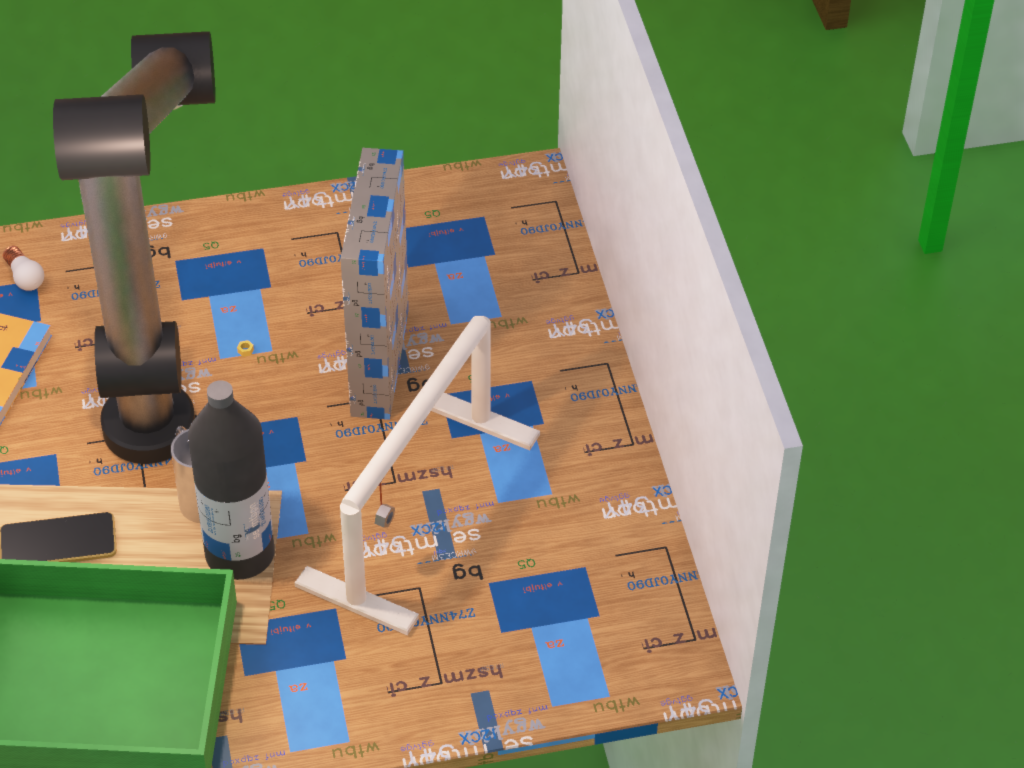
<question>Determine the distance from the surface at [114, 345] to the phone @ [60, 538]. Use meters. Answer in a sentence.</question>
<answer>A string stretched from the surface at [114, 345] to the phone @ [60, 538] would measure 0.26 m.</answer>
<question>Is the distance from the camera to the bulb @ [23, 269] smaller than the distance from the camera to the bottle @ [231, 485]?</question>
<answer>no</answer>
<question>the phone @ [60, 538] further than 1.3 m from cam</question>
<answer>yes</answer>
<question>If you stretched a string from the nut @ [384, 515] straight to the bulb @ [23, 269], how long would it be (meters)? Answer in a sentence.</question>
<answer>The vector from the nut @ [384, 515] to the bulb @ [23, 269] has a length of 0.71 m.</answer>
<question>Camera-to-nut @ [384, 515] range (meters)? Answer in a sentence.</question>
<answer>Measured from the camera, the nut @ [384, 515] is 2.93 m away.</answer>
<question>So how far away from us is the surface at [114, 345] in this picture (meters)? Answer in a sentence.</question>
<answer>The camera is separated from the surface at [114, 345] by 3.00 m.</answer>
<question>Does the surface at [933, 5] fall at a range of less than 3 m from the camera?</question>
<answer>no</answer>
